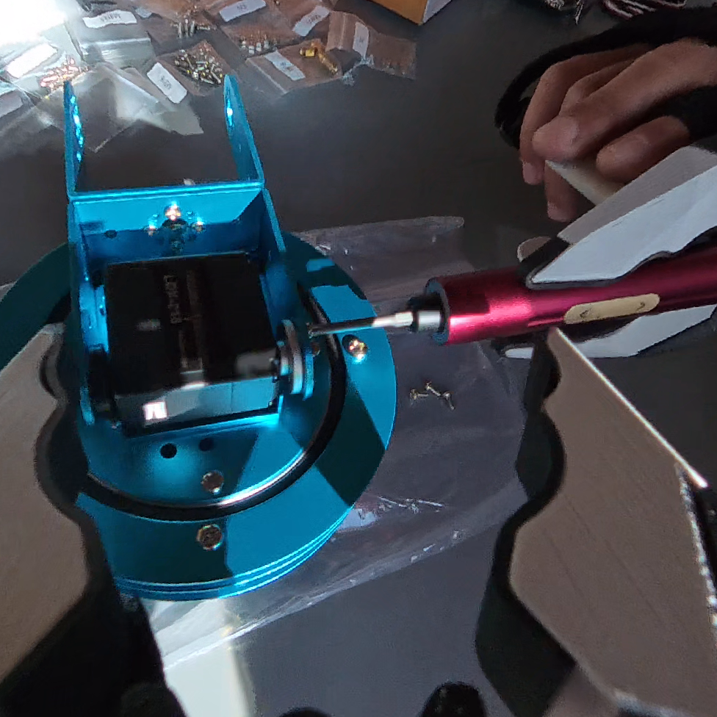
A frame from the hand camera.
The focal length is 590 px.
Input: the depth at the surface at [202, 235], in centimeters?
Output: About 17.5cm.
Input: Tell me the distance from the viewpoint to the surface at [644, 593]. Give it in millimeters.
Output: About 73mm.
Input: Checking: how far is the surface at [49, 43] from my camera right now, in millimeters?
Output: About 329mm.
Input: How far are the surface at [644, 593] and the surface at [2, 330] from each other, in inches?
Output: About 6.6in.
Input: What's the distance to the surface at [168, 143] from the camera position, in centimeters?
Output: About 31.0cm.
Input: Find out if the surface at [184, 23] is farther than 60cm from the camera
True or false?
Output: False.
